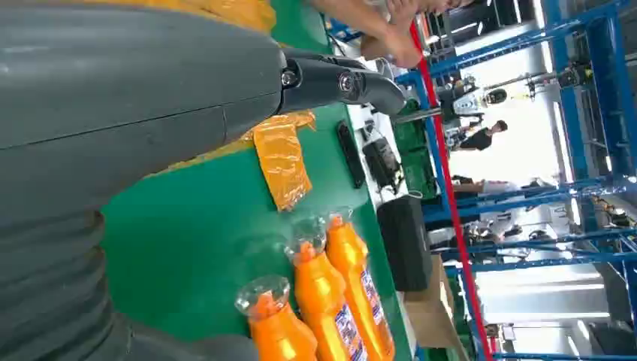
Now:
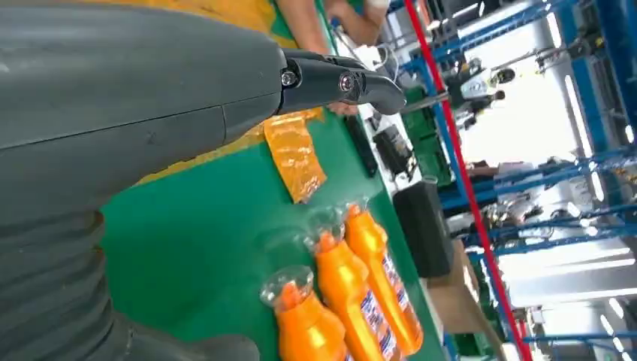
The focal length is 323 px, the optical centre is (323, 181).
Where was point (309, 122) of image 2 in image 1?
[300, 130]
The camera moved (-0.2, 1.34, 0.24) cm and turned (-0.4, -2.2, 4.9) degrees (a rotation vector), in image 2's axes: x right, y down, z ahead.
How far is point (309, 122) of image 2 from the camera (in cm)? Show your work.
In image 1: (300, 130)
Lens distortion: small
With the camera's turn undone = (300, 130) rotated by (0.4, 2.2, -4.9) degrees = (308, 129)
Shift in y = 129 - 122 = 7 px, too small to triangulate
Estimated depth ≈ 62.4 cm
